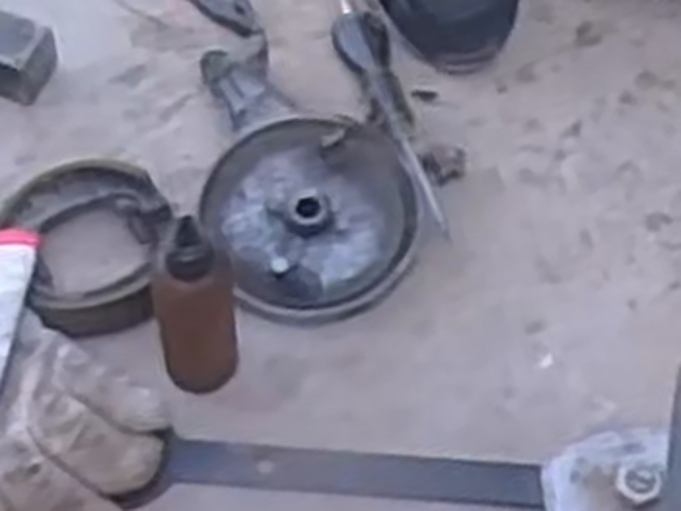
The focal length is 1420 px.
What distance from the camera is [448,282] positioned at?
791mm

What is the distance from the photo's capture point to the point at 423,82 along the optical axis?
2.796ft

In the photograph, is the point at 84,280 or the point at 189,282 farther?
the point at 84,280

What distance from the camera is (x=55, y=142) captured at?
2.708ft

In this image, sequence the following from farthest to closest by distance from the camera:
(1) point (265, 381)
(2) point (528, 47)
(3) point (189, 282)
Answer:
1. (2) point (528, 47)
2. (1) point (265, 381)
3. (3) point (189, 282)

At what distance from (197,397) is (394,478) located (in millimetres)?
111

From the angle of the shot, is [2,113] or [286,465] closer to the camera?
[286,465]

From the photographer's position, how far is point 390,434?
74.2 centimetres

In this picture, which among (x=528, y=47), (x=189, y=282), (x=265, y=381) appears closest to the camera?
(x=189, y=282)

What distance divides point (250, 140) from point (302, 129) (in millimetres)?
31

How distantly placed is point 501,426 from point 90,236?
24.8 centimetres

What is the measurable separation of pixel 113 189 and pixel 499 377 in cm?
23.4

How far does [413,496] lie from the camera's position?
734 mm

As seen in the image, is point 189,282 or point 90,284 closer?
point 189,282

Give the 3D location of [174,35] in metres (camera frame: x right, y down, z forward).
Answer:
(-0.102, -0.134, 0.866)

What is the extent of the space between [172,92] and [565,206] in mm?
242

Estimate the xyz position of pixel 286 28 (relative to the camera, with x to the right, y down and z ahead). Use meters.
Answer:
(-0.033, -0.140, 0.875)

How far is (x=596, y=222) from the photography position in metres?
0.814

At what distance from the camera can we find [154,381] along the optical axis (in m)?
0.743

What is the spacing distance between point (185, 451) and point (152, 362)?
0.052 m

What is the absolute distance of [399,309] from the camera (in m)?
0.784

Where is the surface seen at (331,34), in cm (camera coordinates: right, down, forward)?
(-0.5, -13.5, 86.9)

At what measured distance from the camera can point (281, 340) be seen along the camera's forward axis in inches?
30.33
